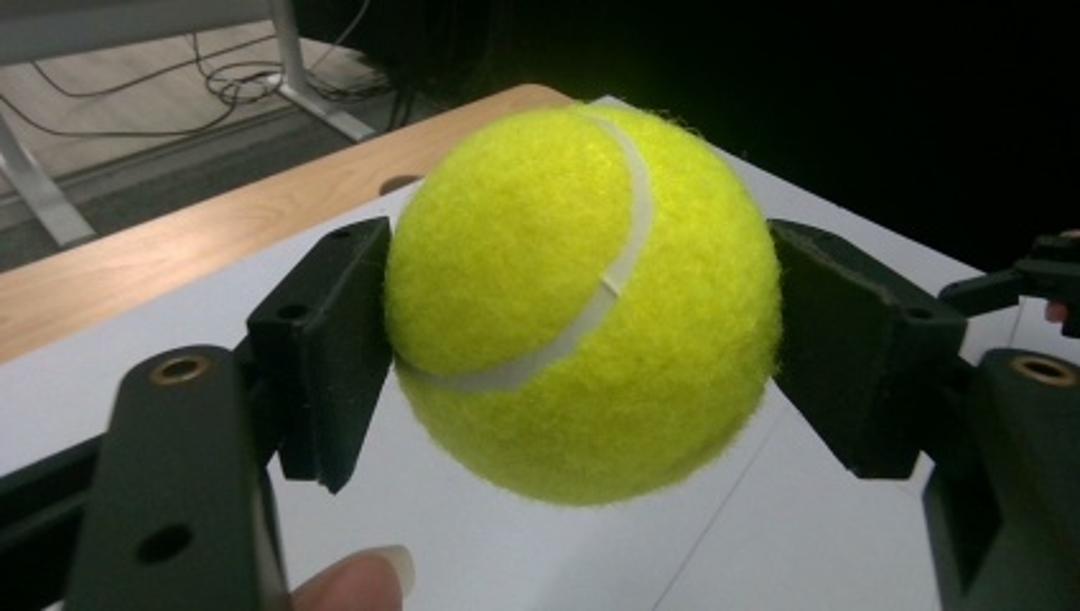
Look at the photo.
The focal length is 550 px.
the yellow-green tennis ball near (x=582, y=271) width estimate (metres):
0.07
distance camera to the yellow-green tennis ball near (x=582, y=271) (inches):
3
